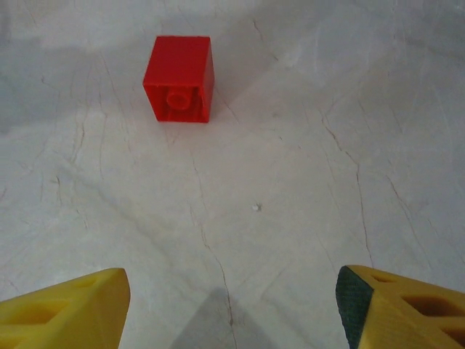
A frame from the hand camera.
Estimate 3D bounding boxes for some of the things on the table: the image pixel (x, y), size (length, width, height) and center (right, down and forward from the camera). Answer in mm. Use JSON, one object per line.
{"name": "red toy block", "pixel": [179, 79], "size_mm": [37, 34, 31], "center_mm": [-28, -55, 168]}

